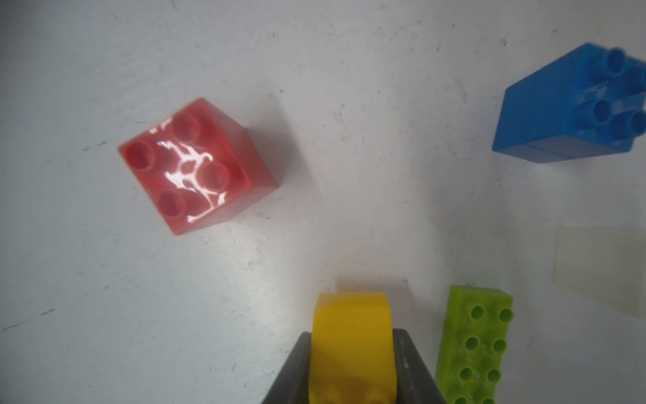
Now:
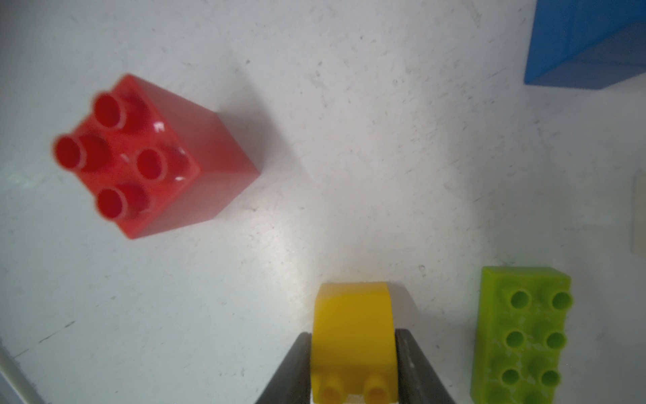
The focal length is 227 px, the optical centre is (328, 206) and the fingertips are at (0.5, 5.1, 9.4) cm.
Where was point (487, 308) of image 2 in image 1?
[453, 318]
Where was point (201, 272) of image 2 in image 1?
[207, 270]
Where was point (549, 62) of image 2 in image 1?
[509, 142]
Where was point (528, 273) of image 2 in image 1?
[484, 292]
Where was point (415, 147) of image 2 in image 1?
[410, 184]
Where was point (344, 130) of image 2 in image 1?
[356, 162]
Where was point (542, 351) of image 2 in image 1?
[490, 354]
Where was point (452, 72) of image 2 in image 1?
[443, 132]
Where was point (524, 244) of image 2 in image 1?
[482, 270]
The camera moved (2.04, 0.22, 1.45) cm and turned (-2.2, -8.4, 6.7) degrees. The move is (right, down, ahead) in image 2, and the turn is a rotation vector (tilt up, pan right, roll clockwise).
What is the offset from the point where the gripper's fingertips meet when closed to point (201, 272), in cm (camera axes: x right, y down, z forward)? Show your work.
Same point in image 1: (207, 270)
Lens distortion: small
Without the rotation = (207, 270) rotated by (2.2, 8.4, -6.7) degrees = (255, 268)
Disparity in x = 255 − 201 = 54 px
Pixels from centre = 255 − 328 = -73 px
Depth = (focal length × move right − pixels from centre × move ahead) / disparity = (227 × 2.04 − (-73) × 1.45) / 54 = (463.08 − (-105.85)) / 54 = 568.93 / 54 = 10.5 cm
Right of the camera ≈ -5.9 cm
Down from the camera ≈ 2.9 cm
From the fingertips = (right, down, depth) − fingertips = (-5.9, 2.9, 10.5) − (0.5, 5.1, 9.4) = (-6.4, -2.2, 1.1) cm
If I closed now, would that point be between the fingertips? no
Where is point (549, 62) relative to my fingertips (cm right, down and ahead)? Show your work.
Same point in image 1: (509, 142)
Lens distortion: small, but non-square pixels can throw off triangulation
Depth by eye ≈ 7.7 cm
Right of the camera ≈ 7.5 cm
Down from the camera ≈ -4.6 cm
From the fingertips = (right, down, depth) − fingertips = (7.5, -4.6, 7.7) − (0.5, 5.1, 9.4) = (7.0, -9.7, -1.7) cm
If I closed now, would that point be between the fingertips? no
